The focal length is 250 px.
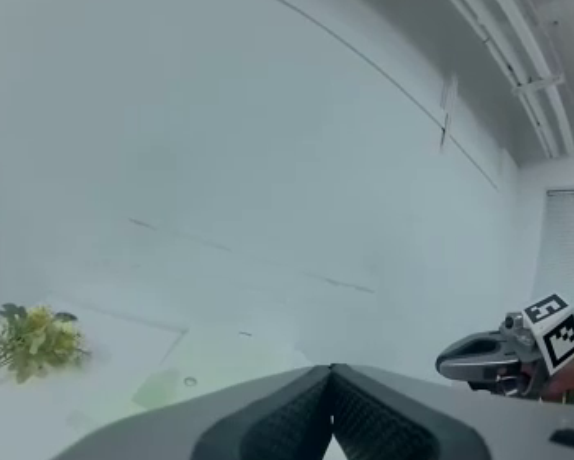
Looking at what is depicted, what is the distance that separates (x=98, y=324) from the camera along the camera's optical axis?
1.994 ft

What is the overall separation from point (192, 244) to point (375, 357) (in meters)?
0.998

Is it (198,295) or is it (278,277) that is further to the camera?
(278,277)

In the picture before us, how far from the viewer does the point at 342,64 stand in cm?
100.8

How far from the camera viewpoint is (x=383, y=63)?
3.619 feet

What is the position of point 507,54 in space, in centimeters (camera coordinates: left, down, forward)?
(-133.0, -113.3, 98.7)

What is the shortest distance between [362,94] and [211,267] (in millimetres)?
1004

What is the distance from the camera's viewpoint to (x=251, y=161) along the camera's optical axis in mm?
874

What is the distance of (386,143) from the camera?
43.45 inches

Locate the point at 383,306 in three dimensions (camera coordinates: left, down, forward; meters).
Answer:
(-0.466, 0.379, 1.110)

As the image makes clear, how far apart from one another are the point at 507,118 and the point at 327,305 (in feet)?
8.151

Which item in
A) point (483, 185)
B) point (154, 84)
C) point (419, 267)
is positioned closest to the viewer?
point (154, 84)

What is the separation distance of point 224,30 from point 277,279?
98.7 cm

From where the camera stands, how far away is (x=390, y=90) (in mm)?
1116

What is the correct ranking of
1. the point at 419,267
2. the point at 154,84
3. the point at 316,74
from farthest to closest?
the point at 419,267 > the point at 316,74 > the point at 154,84

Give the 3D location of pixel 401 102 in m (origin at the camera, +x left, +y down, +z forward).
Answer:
(-0.593, -0.693, 1.146)

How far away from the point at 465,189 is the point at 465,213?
0.166 m

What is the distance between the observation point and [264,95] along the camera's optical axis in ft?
2.901

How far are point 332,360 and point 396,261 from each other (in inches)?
22.40

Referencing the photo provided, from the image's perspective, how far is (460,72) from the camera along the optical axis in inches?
54.80

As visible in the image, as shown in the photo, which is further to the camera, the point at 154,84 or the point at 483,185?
the point at 483,185

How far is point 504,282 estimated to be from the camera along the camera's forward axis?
1.628 metres

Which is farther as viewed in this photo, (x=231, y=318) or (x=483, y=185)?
(x=483, y=185)
